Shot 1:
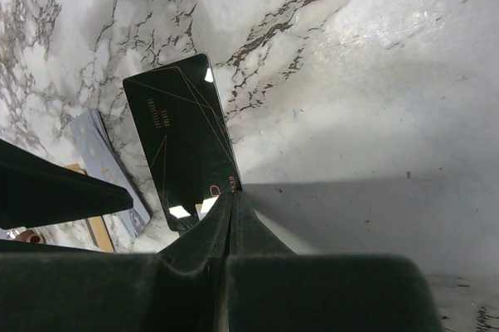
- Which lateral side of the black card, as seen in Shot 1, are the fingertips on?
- Right.
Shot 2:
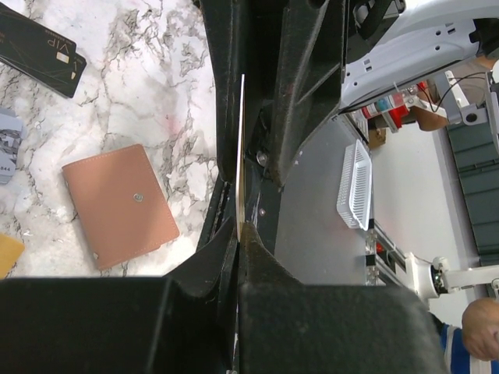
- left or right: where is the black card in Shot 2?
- Left.
